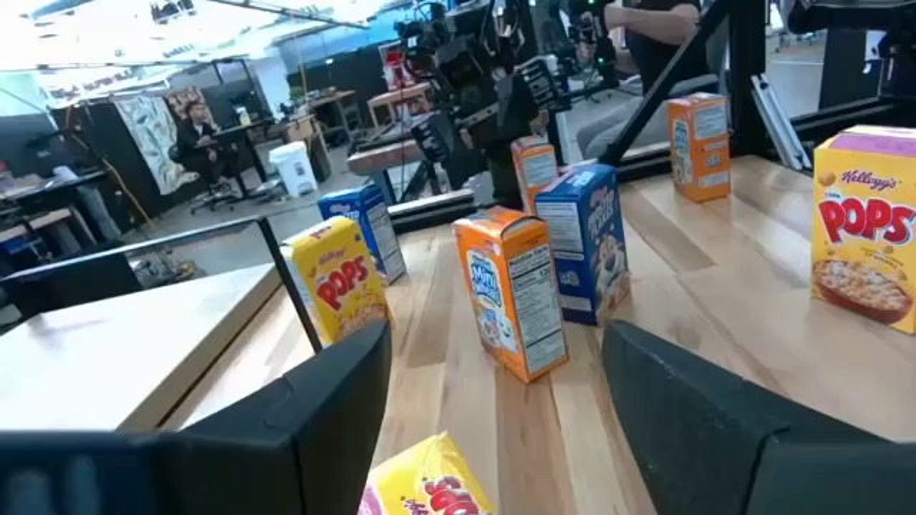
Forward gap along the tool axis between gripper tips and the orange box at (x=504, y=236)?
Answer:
The orange box at (x=504, y=236) is 20.6 cm ahead.
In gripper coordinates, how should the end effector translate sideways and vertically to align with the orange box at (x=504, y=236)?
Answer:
Aligning the claw with the orange box at (x=504, y=236) in the gripper's frame takes 1.9 cm right and 3.7 cm down.
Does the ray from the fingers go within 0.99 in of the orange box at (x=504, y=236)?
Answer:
no
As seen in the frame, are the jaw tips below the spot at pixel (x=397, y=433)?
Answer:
No.
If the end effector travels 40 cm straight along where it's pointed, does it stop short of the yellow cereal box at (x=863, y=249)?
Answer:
no
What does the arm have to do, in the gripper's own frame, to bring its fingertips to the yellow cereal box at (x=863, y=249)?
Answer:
Move 26.5 cm right, 4.4 cm down and 20.2 cm forward.
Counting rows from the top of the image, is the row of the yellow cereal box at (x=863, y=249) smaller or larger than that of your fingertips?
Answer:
The row number is smaller for the yellow cereal box at (x=863, y=249).
